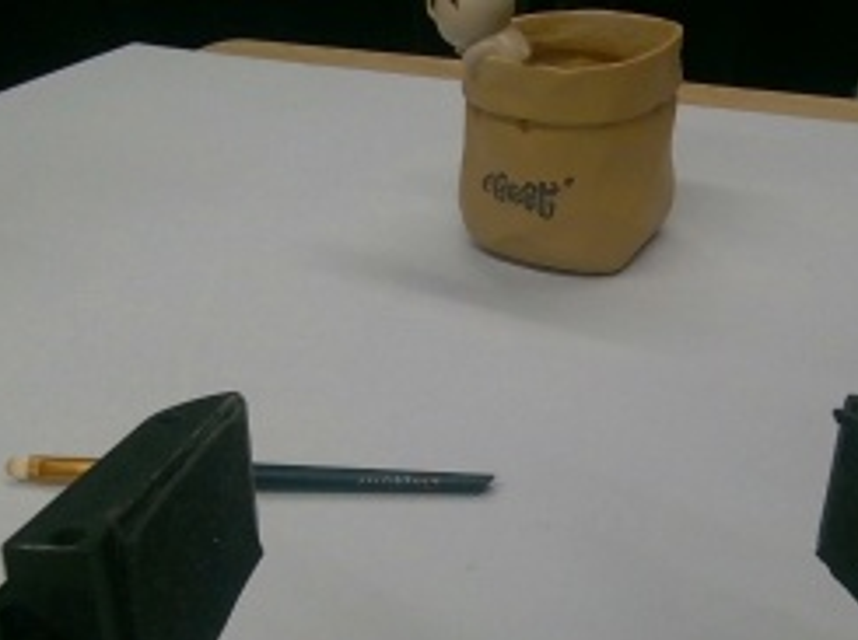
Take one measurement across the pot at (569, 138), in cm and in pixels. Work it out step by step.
True size ≈ 7.3 cm
Edges: (468, 136), (671, 144)
Size in pixels = √((671 - 468)² + (144 - 136)²) = 203 px
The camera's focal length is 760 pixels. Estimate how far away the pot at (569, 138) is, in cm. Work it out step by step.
Depth = focal length × true size / size in pixels = 760 × 7.3 / 203 = 27.3 cm
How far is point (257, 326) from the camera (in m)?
0.289
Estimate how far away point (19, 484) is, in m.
0.232
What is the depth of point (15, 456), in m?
0.241
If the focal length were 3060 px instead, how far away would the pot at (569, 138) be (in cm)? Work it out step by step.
Depth = focal length × true size / size in pixels = 3060 × 7.3 / 203 = 110.0 cm
